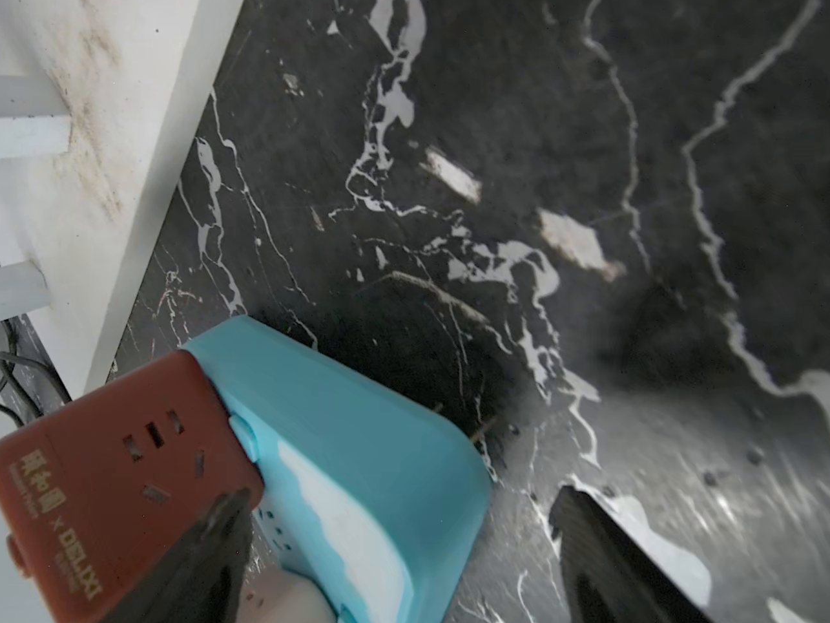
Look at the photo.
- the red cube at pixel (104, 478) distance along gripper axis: 2 cm
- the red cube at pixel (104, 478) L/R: Left
